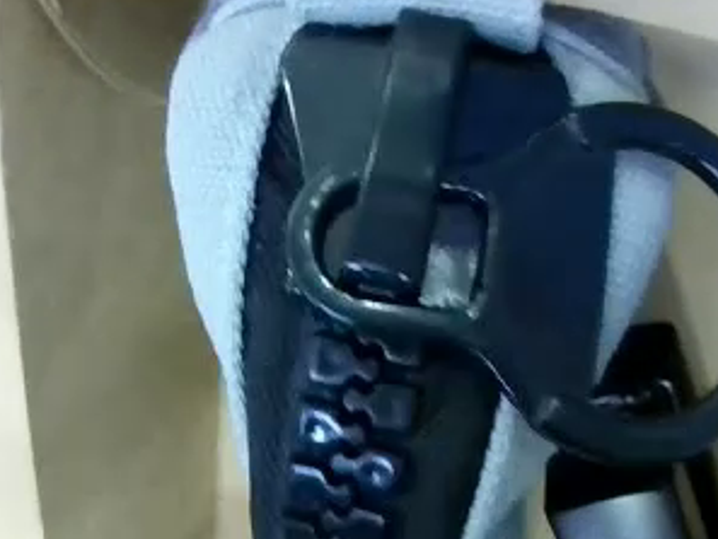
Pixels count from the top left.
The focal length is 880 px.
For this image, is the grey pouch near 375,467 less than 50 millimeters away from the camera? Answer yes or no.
no
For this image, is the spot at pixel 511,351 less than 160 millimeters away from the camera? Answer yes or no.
yes
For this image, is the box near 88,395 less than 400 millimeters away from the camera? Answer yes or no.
yes
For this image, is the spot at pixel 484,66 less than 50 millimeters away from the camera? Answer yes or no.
no
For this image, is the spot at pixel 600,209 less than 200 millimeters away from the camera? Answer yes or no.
yes
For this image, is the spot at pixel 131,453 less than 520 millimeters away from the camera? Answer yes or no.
yes
